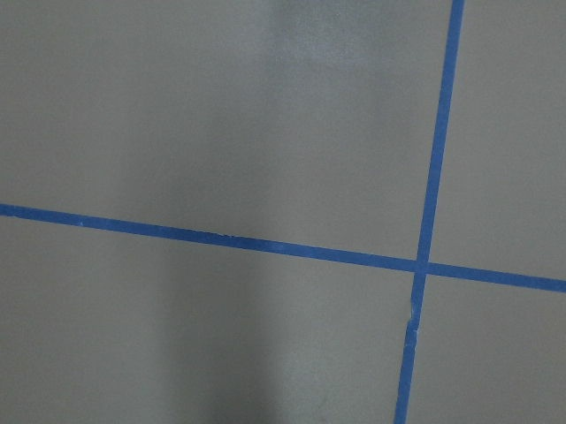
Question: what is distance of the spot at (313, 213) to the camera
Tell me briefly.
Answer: Somewhere near 34.4 cm.

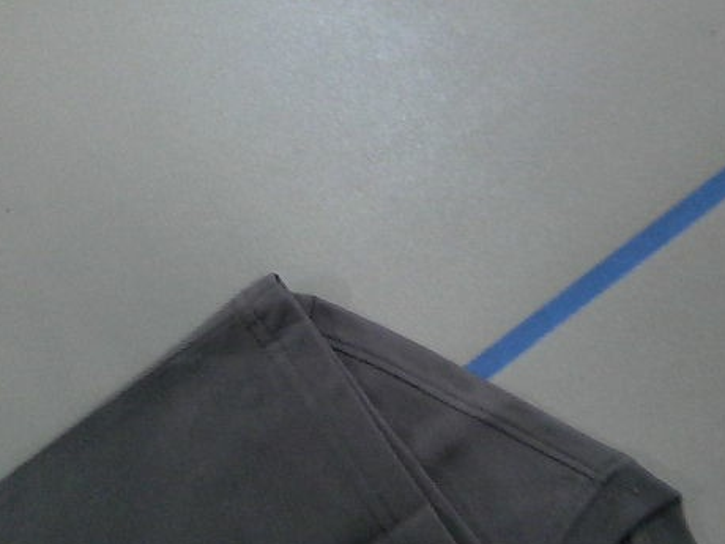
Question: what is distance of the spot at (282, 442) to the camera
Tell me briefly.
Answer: Somewhere near 28.9 cm.

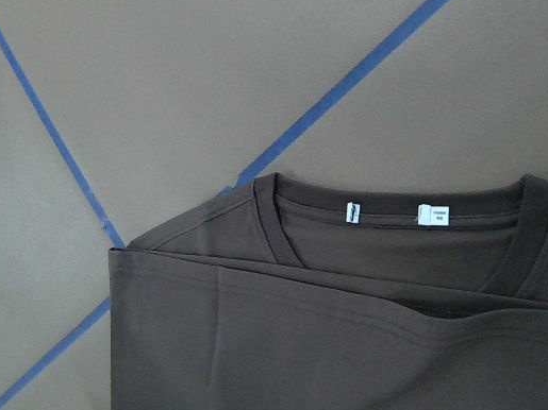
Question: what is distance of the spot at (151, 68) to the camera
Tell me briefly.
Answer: Somewhere near 41.5 cm.

